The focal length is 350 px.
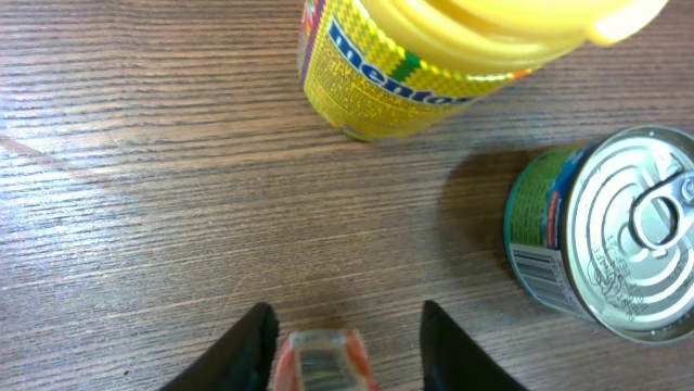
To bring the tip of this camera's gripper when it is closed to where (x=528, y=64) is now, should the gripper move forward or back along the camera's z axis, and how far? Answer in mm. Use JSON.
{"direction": "back", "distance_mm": 30}

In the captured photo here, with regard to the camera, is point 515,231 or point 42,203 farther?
point 515,231

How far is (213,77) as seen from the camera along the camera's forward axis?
0.127 metres

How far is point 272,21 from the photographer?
132 mm

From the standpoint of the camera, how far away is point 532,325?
0.150 metres

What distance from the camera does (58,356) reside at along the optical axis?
0.114 meters

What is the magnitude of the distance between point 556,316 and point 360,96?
13.3cm

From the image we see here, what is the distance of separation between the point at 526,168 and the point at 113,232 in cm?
16.0

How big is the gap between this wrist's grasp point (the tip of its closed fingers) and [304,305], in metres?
0.039

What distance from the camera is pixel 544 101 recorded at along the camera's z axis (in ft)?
0.508

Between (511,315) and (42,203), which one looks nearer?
(42,203)

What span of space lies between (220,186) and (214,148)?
0.014 meters

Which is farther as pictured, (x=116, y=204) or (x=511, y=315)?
(x=511, y=315)

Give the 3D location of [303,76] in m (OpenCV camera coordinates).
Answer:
(-0.015, -0.041, 0.121)

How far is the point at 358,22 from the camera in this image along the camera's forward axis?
0.068 m

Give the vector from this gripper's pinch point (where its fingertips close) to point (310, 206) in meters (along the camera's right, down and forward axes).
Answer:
(-0.013, -0.030, 0.037)

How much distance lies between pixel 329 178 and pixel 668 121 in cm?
16.9

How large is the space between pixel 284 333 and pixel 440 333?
0.240 ft

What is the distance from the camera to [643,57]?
0.167 meters

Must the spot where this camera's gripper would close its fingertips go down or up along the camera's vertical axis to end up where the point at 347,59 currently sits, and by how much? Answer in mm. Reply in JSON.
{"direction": "up", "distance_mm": 65}

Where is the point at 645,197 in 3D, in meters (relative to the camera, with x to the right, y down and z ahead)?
(0.107, 0.000, 0.125)

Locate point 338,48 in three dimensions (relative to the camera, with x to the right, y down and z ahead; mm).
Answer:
(-2, -34, 80)

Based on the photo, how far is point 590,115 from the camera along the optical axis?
0.524ft

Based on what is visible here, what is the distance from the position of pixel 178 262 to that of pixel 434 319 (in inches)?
3.54

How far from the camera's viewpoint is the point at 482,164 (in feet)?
0.483
